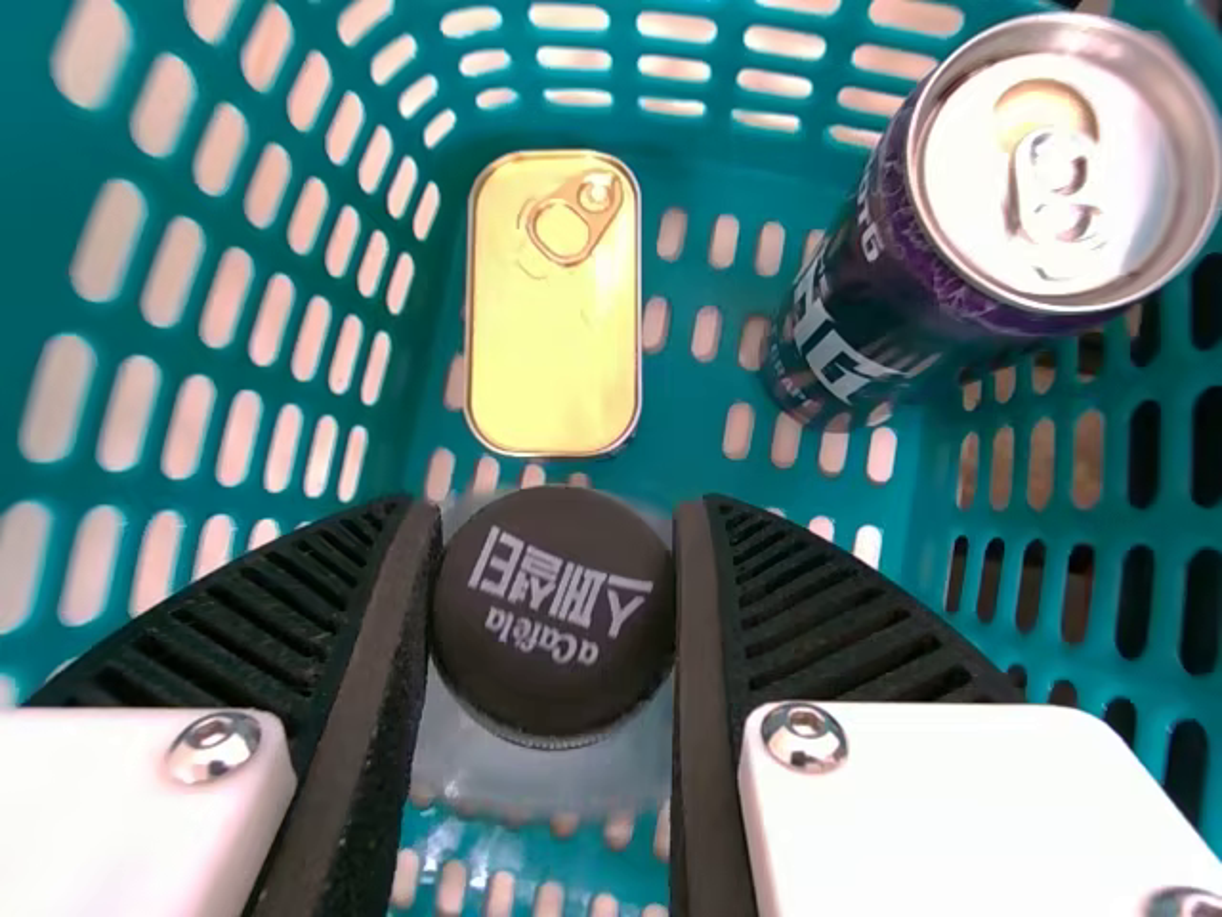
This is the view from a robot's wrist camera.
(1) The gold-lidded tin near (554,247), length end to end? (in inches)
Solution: Roughly 4.0 in at its longest.
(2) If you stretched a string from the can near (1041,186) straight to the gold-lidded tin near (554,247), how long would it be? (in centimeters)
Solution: approx 14.5 cm
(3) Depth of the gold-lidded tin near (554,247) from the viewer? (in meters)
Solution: I'd say 0.240 m.
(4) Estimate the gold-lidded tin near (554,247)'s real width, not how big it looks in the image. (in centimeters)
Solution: Maybe 5.5 cm.
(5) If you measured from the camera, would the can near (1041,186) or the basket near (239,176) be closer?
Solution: The can sits closer.
